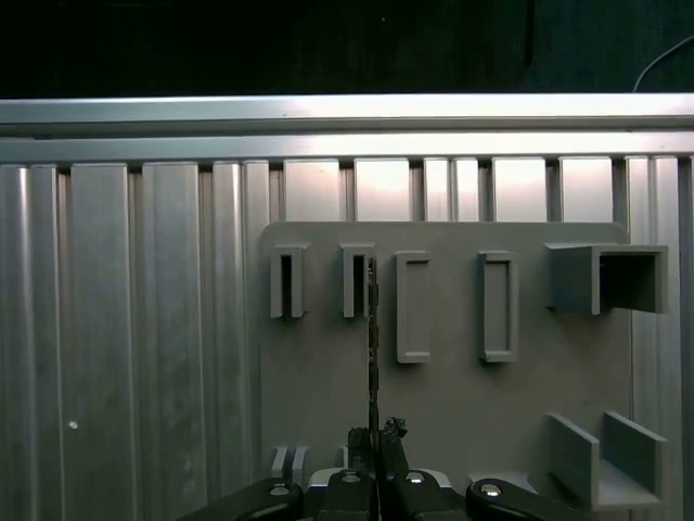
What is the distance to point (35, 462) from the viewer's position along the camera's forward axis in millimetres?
237

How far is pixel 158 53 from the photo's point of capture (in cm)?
102.1

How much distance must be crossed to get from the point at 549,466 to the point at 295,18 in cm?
109.9

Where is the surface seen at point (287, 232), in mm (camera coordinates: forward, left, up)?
(235, 31, 18)

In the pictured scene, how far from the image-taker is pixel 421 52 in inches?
41.58

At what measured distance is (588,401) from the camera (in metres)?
0.239

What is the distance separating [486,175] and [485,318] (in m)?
0.084

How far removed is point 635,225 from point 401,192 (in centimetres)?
13.9

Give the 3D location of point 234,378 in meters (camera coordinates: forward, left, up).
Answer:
(0.239, 0.062, -0.062)

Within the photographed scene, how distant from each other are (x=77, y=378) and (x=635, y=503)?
29.5 cm

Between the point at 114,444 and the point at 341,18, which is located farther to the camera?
the point at 341,18

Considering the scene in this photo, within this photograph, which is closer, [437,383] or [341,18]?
[437,383]

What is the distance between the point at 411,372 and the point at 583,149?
16.2 cm

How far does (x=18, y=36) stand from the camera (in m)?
1.010

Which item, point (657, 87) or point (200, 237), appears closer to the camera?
point (200, 237)

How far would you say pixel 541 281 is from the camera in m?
0.238

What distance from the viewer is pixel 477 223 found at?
0.776ft

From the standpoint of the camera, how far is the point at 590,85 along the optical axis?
3.564 ft

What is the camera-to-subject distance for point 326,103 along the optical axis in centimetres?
24.0

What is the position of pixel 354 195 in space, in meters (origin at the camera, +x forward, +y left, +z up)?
(0.244, -0.005, 0.040)

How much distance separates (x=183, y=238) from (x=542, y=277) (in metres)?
0.201
